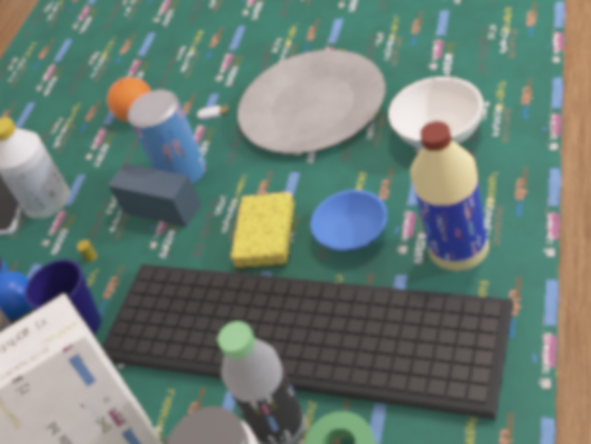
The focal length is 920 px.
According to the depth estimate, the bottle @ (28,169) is 117 centimeters from the camera.
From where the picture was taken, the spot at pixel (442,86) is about 116 centimeters away.
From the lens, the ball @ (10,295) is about 108 centimeters away.
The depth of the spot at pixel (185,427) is 78 centimeters.
